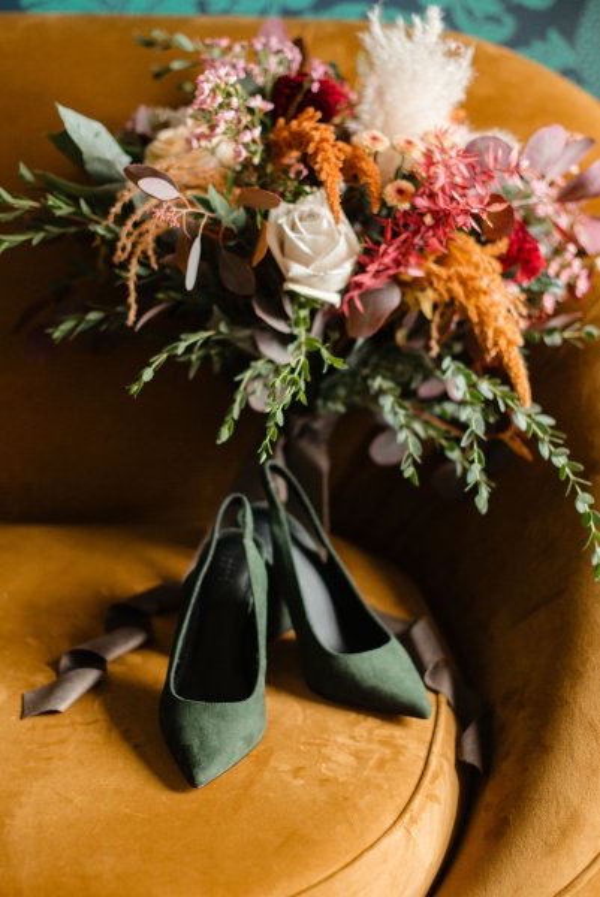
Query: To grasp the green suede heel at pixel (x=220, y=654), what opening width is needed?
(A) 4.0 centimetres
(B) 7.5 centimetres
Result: B
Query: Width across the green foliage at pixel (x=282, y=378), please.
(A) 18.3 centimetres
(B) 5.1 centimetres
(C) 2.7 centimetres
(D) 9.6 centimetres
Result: B
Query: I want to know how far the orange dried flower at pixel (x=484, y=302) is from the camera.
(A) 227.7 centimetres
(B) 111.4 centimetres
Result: B
